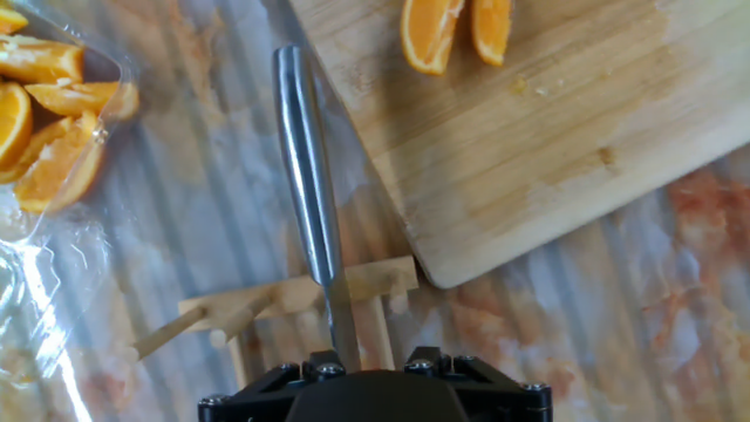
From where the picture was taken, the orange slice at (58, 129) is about 33.6 centimeters away.
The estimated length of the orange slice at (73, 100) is 4.4 centimeters.
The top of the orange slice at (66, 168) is 3.3 centimeters above the table.
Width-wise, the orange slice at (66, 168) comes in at 3.8 centimeters.
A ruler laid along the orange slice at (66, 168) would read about 6.2 centimeters.
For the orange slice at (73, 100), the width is 1.9 centimeters.
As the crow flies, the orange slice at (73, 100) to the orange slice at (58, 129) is 2.4 centimeters.
